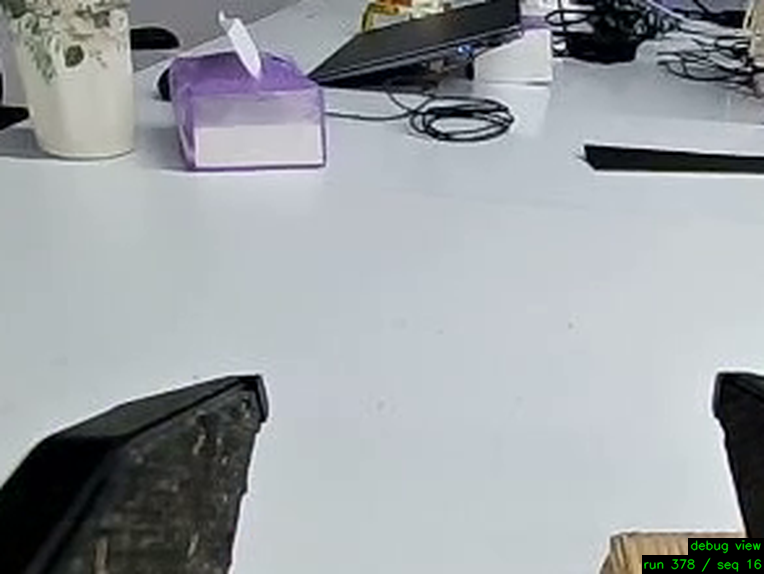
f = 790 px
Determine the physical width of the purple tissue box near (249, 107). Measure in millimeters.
72 millimeters

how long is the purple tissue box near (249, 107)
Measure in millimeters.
103 millimeters

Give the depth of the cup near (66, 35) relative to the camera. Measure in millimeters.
525 millimeters

